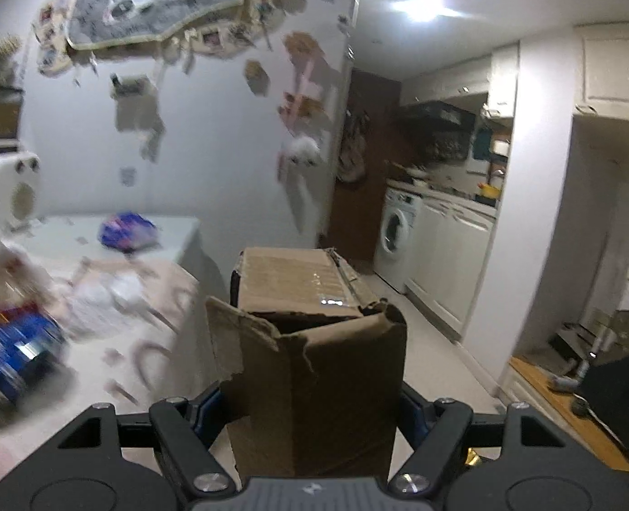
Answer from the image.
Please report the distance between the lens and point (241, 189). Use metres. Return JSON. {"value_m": 1.09}
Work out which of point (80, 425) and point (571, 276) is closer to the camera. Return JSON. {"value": "point (80, 425)"}
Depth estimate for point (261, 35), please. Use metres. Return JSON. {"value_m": 0.95}
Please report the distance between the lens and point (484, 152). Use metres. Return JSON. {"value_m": 2.51}
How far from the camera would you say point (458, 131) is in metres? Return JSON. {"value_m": 2.80}
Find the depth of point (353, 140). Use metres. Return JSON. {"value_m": 3.20}
